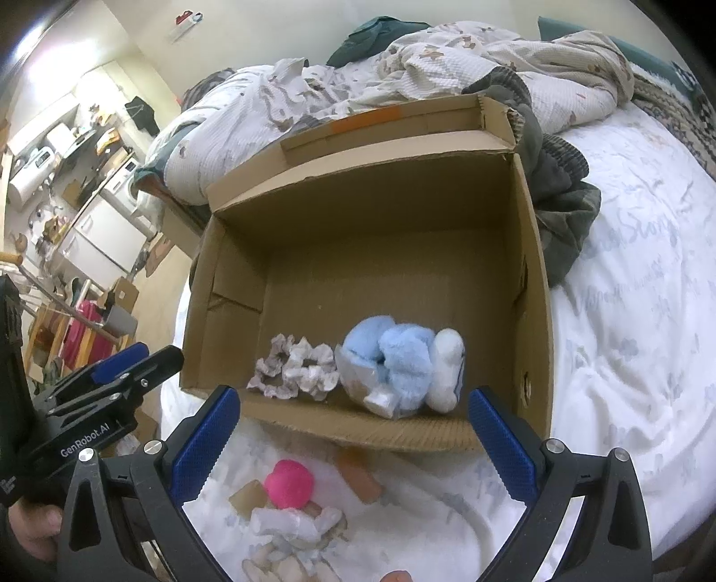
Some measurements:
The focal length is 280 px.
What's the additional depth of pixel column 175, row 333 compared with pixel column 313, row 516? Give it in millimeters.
Approximately 203 mm
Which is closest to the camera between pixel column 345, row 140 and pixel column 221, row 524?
Pixel column 221, row 524
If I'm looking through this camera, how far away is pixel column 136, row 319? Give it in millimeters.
Approximately 1518 mm
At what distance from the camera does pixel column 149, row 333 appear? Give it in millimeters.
Approximately 1349 mm
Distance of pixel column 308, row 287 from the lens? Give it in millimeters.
Approximately 302 mm
